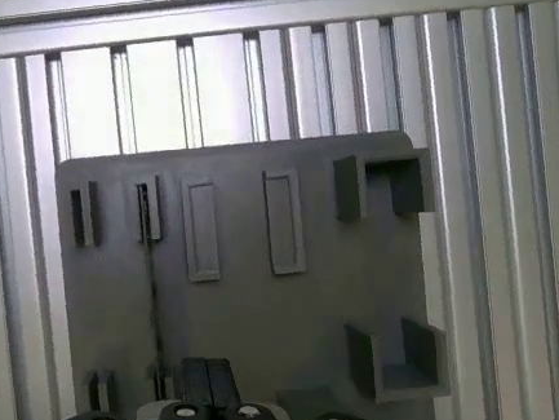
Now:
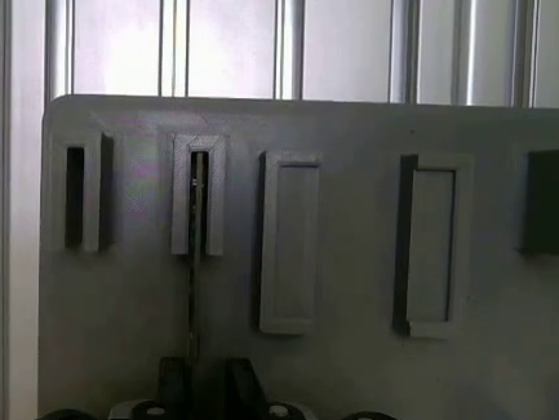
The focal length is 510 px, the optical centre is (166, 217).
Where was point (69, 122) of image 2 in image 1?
[69, 176]
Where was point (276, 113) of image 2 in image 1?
[183, 156]
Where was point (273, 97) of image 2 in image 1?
[185, 146]
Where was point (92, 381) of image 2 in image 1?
[99, 322]
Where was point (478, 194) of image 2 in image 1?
[307, 188]
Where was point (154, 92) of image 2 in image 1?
[116, 151]
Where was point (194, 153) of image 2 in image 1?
[138, 185]
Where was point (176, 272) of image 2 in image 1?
[140, 253]
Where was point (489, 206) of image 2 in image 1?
[315, 194]
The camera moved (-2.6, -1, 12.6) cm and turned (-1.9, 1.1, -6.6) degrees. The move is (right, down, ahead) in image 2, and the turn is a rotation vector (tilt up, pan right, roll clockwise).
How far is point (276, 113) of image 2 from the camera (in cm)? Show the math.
Match in image 1: (183, 156)
Lens distortion: small
Without the rotation = (183, 156) rotated by (1.9, -1.1, 6.6) degrees = (181, 141)
Parallax in x = 181 − 276 = -95 px
Pixels from centre = 181 − 166 = 15 px
Depth = (focal length × move right − pixels from centre × move ahead) ÷ parallax = (510 × (-2.6) − 15 × 12.6) ÷ (-95) = (-1326 − 189) ÷ (-95) = -1515 ÷ (-95) = 15.9 cm
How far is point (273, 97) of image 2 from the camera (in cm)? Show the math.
Match in image 1: (185, 146)
Lens distortion: small
Without the rotation = (185, 146) rotated by (1.9, -1.1, 6.6) degrees = (184, 131)
Parallax in x = 184 − 273 = -89 px
Pixels from centre = 184 − 166 = 18 px
Depth = (focal length × move right − pixels from centre × move ahead) ÷ parallax = (510 × (-2.6) − 18 × 12.6) ÷ (-89) = (-1326 − 226.8) ÷ (-89) = -1552.8 ÷ (-89) = 17.4 cm
